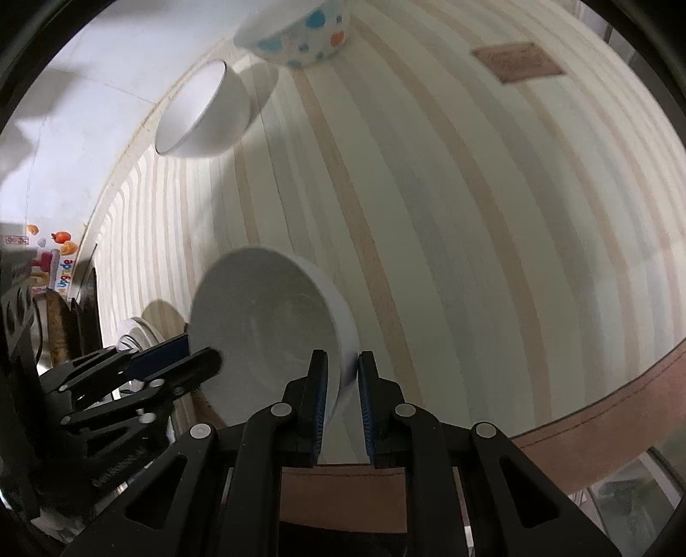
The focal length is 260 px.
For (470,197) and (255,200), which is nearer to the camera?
(470,197)

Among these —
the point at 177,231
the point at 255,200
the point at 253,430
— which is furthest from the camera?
the point at 177,231

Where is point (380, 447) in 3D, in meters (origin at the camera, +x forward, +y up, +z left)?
(0.064, -0.044, -0.011)

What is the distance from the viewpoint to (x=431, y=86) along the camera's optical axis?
14.3 cm

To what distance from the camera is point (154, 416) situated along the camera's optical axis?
0.269ft

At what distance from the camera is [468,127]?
0.135 meters

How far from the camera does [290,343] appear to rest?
0.162 m

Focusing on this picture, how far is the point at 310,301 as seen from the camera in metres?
0.161

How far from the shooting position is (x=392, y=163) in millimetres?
158

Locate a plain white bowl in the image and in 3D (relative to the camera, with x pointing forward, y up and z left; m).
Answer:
(266, 326), at (0.161, -0.022, 0.047)

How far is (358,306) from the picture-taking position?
0.167 metres

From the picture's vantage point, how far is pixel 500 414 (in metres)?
0.129

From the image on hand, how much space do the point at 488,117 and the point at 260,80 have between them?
0.234 metres

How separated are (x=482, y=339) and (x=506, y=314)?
0.020 meters

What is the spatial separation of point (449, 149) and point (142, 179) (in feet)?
1.434

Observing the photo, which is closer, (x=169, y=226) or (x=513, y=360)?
(x=513, y=360)

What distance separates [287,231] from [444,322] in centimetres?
12.6

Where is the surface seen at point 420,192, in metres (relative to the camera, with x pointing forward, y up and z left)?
(0.151, 0.061, -0.049)

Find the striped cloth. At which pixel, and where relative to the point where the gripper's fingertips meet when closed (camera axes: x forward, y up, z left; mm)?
(472,214), offset (9, 82, -77)
